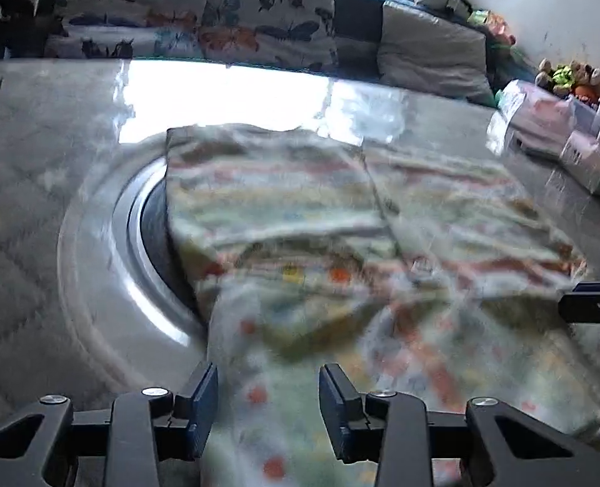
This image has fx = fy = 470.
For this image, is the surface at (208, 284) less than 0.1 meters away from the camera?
nope

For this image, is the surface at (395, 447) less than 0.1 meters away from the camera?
yep

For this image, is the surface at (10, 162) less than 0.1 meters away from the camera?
nope

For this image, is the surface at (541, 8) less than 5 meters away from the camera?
yep

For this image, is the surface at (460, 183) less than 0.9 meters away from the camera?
yep

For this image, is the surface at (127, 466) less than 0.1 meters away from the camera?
yep

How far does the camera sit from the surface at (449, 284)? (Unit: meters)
About 0.289 meters.

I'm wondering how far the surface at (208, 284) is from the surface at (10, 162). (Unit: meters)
The distance is about 0.193 meters.

